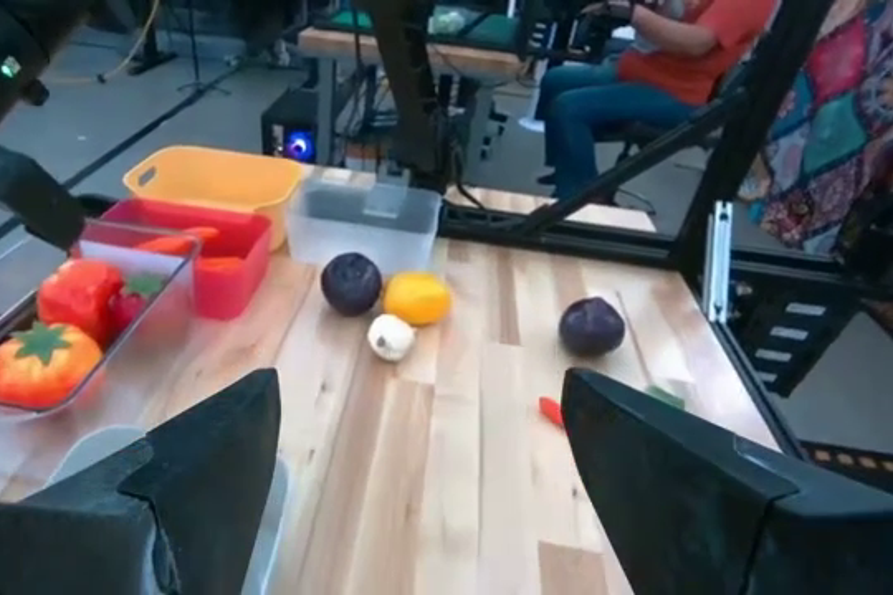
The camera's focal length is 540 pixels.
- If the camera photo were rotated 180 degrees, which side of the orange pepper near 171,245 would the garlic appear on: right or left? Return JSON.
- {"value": "left"}
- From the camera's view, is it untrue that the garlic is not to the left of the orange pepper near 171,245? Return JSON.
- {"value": "no"}
